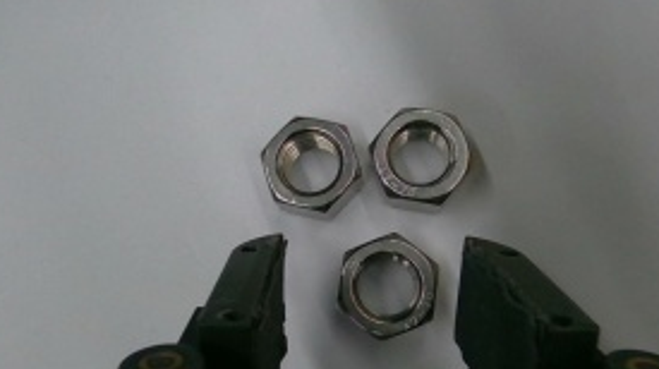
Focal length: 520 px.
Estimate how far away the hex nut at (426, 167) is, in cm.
12.0
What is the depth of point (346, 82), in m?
0.132
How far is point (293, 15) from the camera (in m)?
0.136
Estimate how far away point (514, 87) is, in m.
0.128
